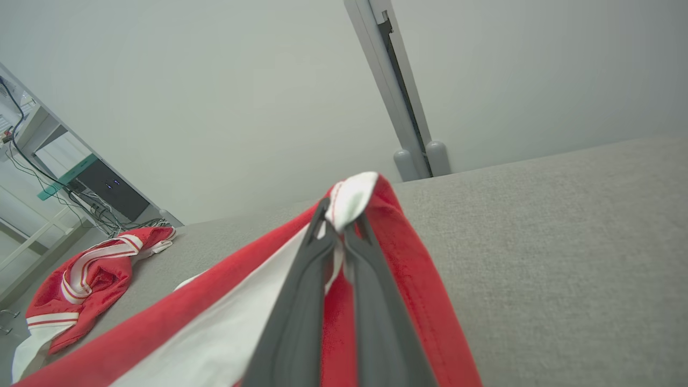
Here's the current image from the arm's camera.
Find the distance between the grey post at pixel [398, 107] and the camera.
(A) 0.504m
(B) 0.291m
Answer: (A)
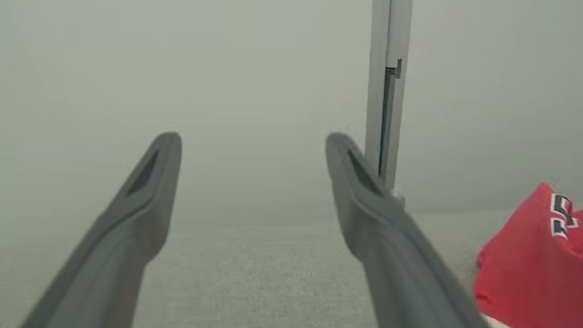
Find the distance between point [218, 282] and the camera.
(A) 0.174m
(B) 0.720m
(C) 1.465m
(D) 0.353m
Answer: (D)
